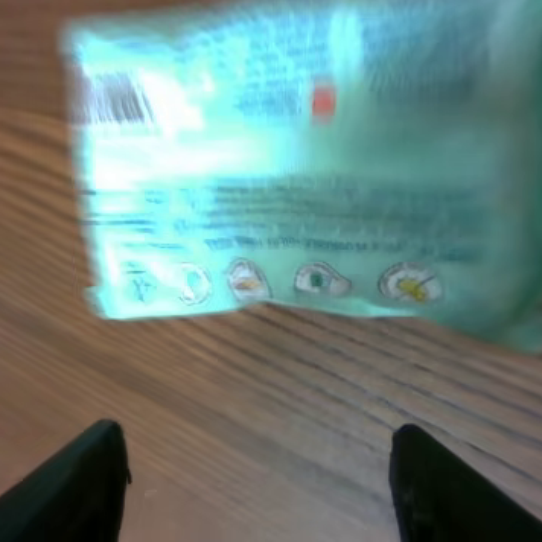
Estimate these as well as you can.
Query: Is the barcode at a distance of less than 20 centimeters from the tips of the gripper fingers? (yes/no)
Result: yes
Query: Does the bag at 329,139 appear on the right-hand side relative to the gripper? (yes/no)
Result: yes
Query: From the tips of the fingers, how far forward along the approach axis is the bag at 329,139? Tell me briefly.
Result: About 3.7 centimeters, forward only.
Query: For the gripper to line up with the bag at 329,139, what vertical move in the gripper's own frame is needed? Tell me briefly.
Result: Around 5.2 centimeters up, I think.
